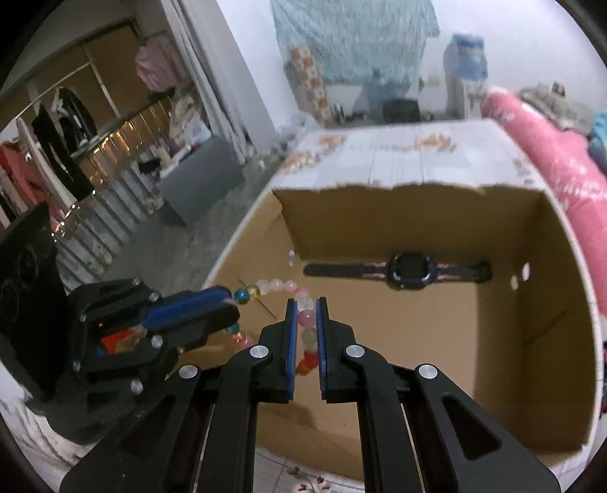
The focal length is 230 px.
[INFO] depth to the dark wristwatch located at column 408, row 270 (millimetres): 240
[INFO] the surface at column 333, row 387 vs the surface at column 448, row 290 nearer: surface at column 333, row 387
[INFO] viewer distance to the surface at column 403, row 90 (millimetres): 1463
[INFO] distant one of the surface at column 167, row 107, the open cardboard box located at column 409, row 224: surface at column 167, row 107
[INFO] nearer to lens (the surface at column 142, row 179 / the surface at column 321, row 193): surface at column 321, row 193
